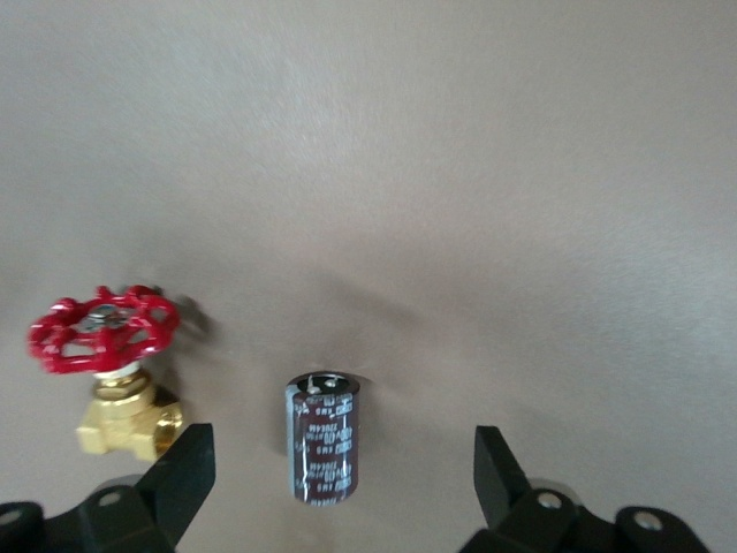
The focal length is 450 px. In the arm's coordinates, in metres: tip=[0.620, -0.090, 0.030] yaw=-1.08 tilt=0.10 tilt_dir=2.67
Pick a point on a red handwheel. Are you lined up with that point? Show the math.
Red handwheel: at (109, 369)
Where the gripper would land: (348, 435)
Offset right in the picture ≈ -0.084 m
Offset up in the picture ≈ 0.032 m
Picture right, in the arm's axes = (cos(yaw), sin(yaw)) = (cos(-1.08), sin(-1.08)) = (0.471, -0.882)
Picture up, in the arm's axes = (-sin(yaw), cos(yaw)) = (0.882, 0.471)
Move = offset right × picture right + offset up × picture up = -0.084 × (0.471, -0.882) + 0.032 × (0.882, 0.471) = (-0.011, 0.089) m
Goal = tip + move = (0.620, -0.090) + (-0.011, 0.089) = (0.609, -0.001) m
Length of the move = √((-0.011)² + 0.089²) = 0.090 m
Lined up (within 0.02 m)? 0.090 ≥ 0.02, so no
